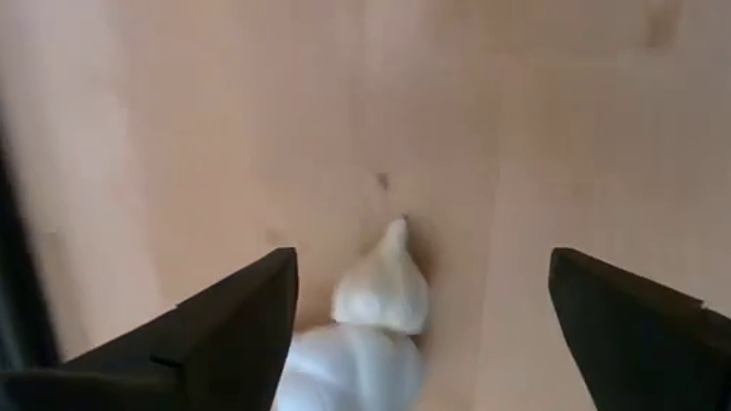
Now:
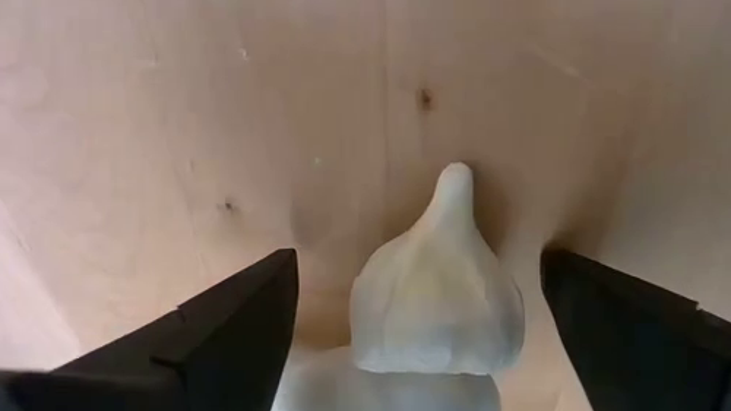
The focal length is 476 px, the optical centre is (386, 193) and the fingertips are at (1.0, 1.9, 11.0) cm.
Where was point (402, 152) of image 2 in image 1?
[371, 211]
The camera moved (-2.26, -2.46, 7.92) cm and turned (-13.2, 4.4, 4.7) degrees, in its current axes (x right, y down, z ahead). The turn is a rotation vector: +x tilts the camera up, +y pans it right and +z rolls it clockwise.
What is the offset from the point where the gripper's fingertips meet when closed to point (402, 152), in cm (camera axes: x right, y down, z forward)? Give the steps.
Same point in image 1: (371, 211)
Lens distortion: small
Without the rotation = (371, 211) rotated by (13.2, -4.4, -4.7) degrees = (331, 103)
Disparity in x = 331 - 402 = -71 px
Pixels from centre = 331 - 386 = -55 px
Depth = (focal length · move right - pixels from centre · move ahead) / disparity = (476 · (-2.26) - (-55) · 7.92) / (-71) = (-1075.76 - (-435.6)) / (-71) = -640.16 / (-71) = 9.0 cm
Right of the camera = (x - centre x) · depth / focal length = (402 - 386) · 9.0 / 476 = 0.3 cm
Down from the camera = (y - centre y) · depth / focal length = (152 - 193) · 9.0 / 476 = -0.8 cm
From the fingertips = (right, down, depth) - fingertips = (0.3, -0.8, 9.0) - (1.0, 1.9, 11.0) = (-0.7, -2.7, -2.0) cm
Between the fingers? no
